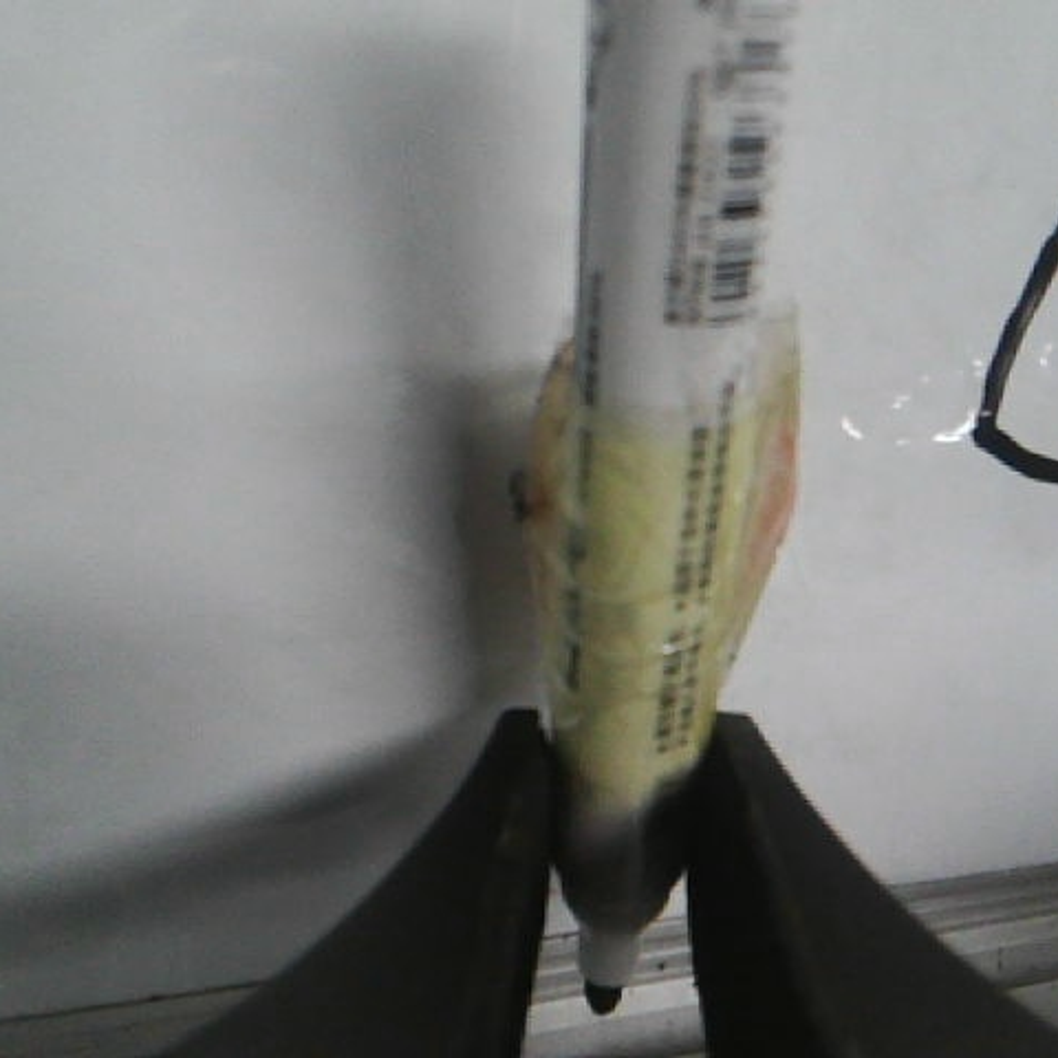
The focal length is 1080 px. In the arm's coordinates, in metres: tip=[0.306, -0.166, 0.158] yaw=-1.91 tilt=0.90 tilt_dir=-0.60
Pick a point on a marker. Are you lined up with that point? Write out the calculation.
Marker: pixel (673, 439)
Going straight down, the gripper lands at: (625, 794)
Offset right in the image ≈ -0.011 m (as if seen from straight overhead; perspective puts the point's pixel right of the landing spot)
Offset up in the image ≈ 0.019 m
Image right, in the arm's axes = (cos(yaw), sin(yaw)) = (cos(-1.91), sin(-1.91)) = (-0.333, -0.943)
Image up, in the arm's axes = (-sin(yaw), cos(yaw)) = (0.943, -0.333)
Move = offset right × image right + offset up × image up = -0.011 × (-0.333, -0.943) + 0.019 × (0.943, -0.333) = (0.022, 0.004) m
Goal = tip + move = (0.306, -0.166) + (0.022, 0.004) = (0.328, -0.162) m
Distance to move = √(0.022² + 0.004²) = 0.022 m
Lined up (within 0.02 m)? 0.022 ≥ 0.02, so no
